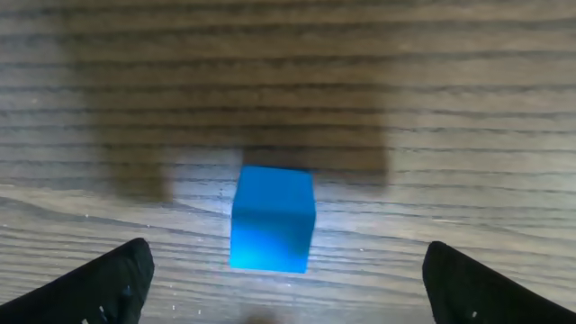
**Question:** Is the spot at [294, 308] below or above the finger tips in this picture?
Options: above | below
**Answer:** below

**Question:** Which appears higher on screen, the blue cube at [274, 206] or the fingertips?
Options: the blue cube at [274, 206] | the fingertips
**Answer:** the blue cube at [274, 206]

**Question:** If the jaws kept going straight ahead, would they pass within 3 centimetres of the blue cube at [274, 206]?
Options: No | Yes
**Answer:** Yes

